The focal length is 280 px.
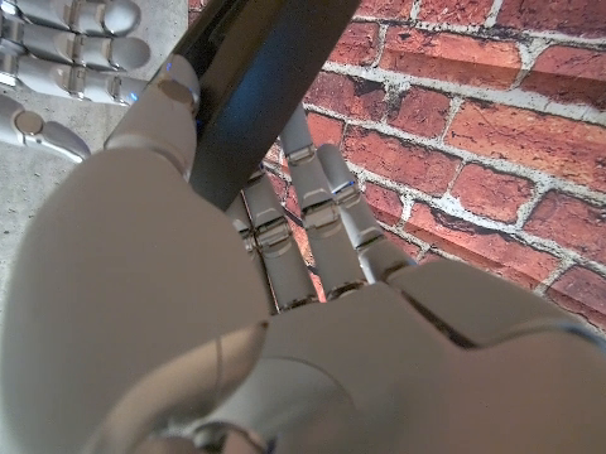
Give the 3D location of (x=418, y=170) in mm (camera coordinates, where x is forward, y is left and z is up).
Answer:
(475, -176, 80)

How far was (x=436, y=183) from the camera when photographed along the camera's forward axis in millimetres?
465

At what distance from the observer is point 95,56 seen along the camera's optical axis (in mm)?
163

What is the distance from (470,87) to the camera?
16.54 inches

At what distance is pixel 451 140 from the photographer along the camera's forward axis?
0.44 m

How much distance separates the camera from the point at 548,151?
391 mm

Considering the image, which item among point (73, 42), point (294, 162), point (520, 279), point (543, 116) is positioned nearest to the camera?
point (294, 162)

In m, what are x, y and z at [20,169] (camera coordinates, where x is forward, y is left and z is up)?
(0.541, 0.627, 0.118)

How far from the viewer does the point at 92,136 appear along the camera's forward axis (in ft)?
2.07

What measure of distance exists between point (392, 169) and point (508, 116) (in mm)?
152

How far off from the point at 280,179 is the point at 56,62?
1.569 feet

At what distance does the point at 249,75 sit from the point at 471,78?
0.42 m

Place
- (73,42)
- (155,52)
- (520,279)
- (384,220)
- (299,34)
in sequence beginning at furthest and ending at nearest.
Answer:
1. (155,52)
2. (384,220)
3. (520,279)
4. (73,42)
5. (299,34)

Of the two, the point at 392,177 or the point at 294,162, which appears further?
the point at 392,177

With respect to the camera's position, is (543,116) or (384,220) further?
(384,220)

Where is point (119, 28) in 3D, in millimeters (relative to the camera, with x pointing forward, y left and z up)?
(158, 111, 111)

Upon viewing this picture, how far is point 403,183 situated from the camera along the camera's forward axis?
19.37 inches

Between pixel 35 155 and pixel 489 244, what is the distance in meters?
0.89

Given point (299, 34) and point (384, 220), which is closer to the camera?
point (299, 34)

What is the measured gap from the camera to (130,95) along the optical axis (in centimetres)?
17.1

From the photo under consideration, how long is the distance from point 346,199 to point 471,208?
0.38 metres

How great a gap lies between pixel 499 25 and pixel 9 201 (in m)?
0.92

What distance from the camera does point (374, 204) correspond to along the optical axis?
0.53 meters
